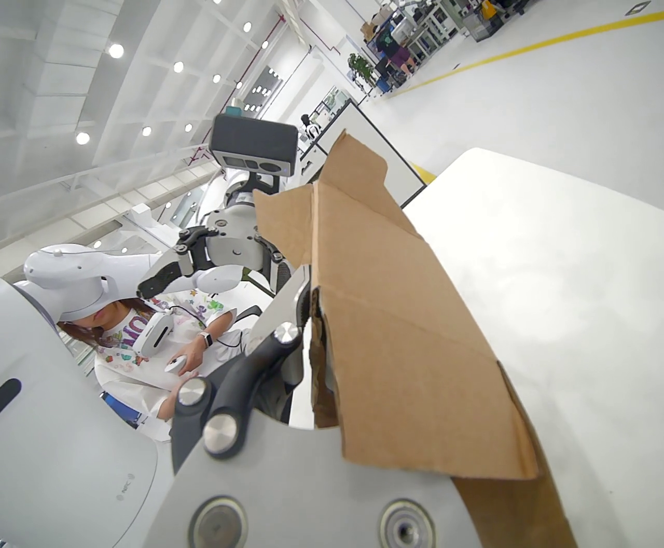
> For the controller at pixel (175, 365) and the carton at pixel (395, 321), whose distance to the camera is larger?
controller
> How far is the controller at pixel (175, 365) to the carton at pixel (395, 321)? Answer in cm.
98
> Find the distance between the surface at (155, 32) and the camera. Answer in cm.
371
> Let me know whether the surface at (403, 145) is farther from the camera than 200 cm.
Yes.
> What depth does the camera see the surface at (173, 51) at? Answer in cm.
424
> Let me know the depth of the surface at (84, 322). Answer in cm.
75
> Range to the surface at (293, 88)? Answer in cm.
563
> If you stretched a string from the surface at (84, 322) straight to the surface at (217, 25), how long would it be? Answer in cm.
631
